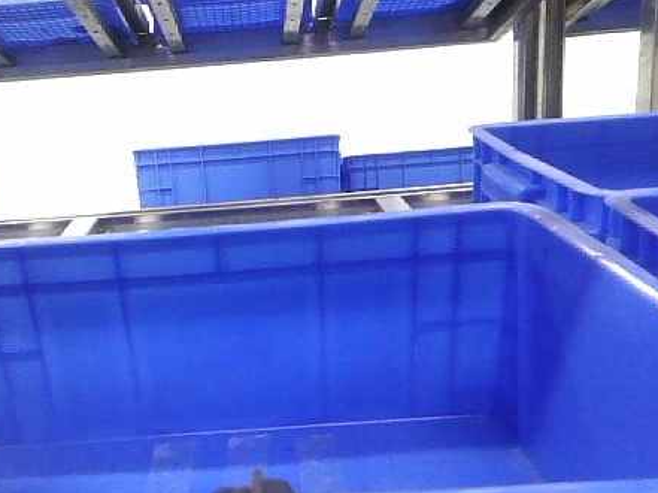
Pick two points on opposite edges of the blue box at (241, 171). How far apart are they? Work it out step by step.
Physical span: about 42.8 cm
Edge pixels: (137, 179), (338, 164)
Span in the image = sqrt((338 - 137)^2 + (179 - 164)^2) = 202 px
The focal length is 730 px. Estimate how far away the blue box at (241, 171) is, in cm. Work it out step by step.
Distance = focal length * physical span / span in the image = 730 * 42.8 / 202 = 154.7 cm
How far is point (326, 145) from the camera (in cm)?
155.7
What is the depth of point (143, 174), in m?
1.564
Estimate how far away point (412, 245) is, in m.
0.503
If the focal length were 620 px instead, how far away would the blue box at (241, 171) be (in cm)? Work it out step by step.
Distance = focal length * physical span / span in the image = 620 * 42.8 / 202 = 131.4 cm
